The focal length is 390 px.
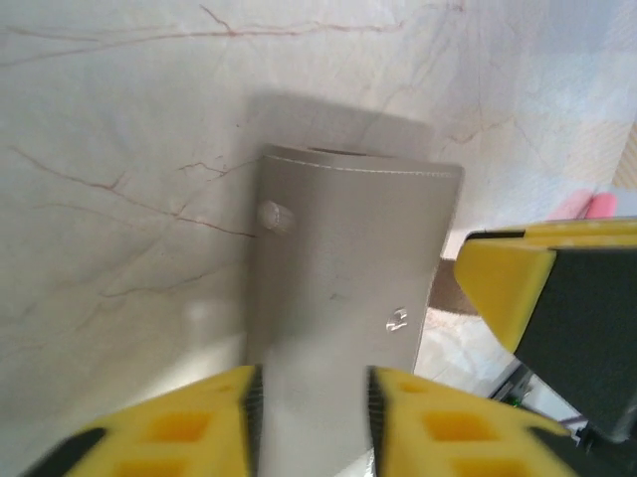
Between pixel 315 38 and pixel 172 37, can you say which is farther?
pixel 315 38

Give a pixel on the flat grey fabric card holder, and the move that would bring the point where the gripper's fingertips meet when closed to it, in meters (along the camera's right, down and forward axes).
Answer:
[348,258], offset (0.008, -0.031, 0.002)

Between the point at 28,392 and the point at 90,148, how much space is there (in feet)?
0.16

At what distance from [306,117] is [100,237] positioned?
5.7 cm

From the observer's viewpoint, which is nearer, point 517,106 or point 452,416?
point 452,416

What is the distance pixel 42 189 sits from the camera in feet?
0.21

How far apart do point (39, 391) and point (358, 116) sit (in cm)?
10.2

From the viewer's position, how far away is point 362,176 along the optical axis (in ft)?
0.29

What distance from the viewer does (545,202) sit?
0.977 feet

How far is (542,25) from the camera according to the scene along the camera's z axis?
190mm

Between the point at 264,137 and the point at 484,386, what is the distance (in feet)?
1.10

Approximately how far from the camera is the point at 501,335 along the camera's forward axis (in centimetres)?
12.4

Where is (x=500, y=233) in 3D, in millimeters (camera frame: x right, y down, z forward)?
(74, -3, 155)

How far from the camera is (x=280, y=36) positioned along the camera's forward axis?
0.09 meters

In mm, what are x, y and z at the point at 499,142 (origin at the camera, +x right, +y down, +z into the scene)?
(94, -49, 196)

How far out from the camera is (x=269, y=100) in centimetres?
9.1

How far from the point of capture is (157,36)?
70 mm

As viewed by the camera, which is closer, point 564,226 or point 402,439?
point 402,439
